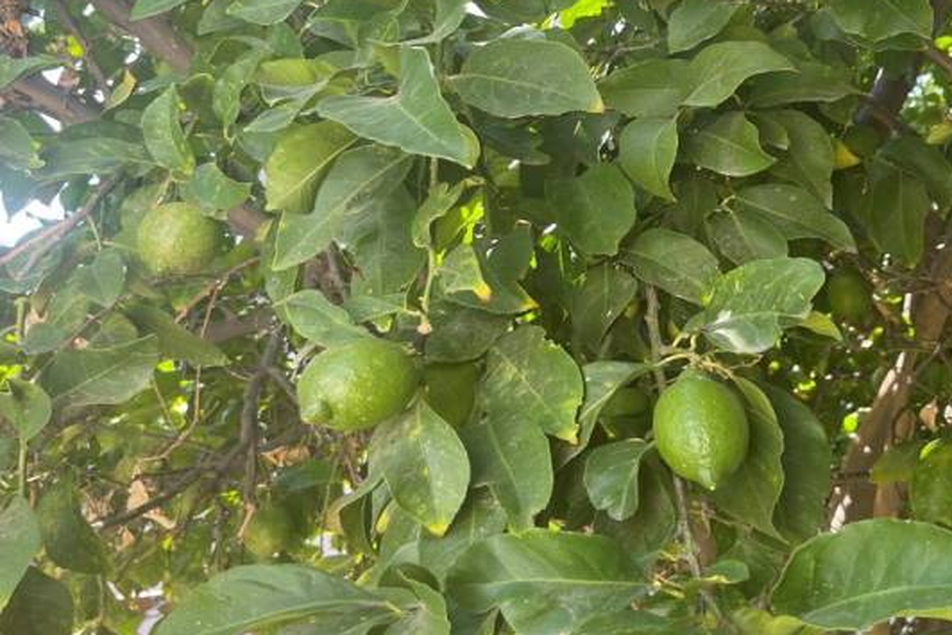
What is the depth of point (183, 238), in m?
0.957
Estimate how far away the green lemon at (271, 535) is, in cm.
135.6
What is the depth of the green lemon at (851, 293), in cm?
136.2
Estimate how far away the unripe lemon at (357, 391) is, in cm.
72.9
